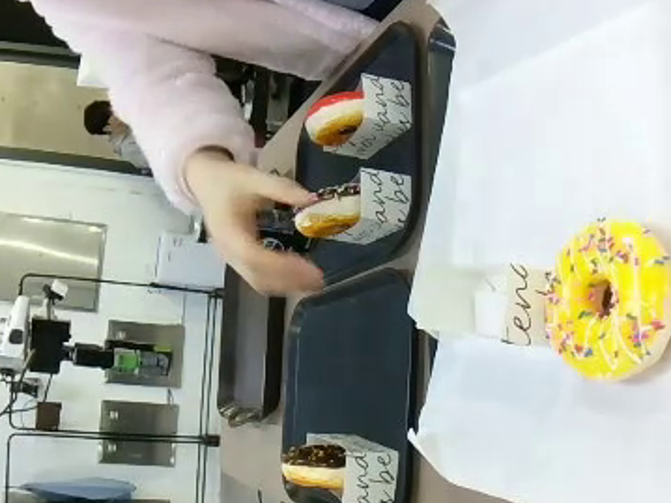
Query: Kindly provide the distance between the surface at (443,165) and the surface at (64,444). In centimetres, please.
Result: 295.5
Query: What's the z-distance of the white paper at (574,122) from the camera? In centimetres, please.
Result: 43.0
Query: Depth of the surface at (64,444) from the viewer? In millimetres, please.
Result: 2976
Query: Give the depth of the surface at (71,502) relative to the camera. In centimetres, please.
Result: 292.8
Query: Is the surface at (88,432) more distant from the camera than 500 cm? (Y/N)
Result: N
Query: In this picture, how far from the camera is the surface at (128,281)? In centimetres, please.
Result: 339.7
